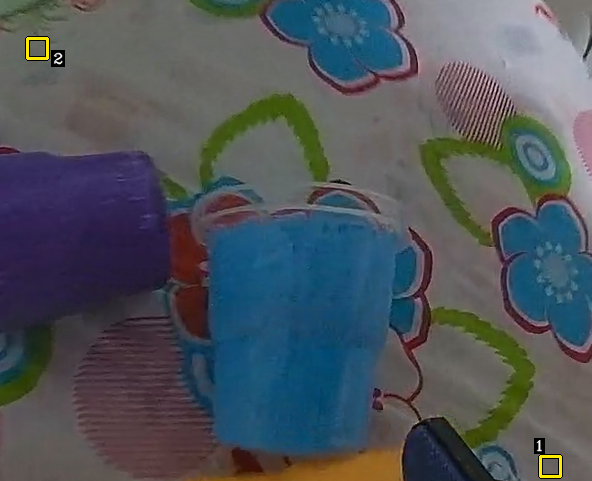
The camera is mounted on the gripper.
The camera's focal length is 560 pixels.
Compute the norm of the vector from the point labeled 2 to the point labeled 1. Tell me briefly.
Just about 32.6 centimetres.
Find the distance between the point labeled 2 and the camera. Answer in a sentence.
It's 25.3 centimetres away.
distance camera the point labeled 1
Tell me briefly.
Looks like 22.2 centimetres.
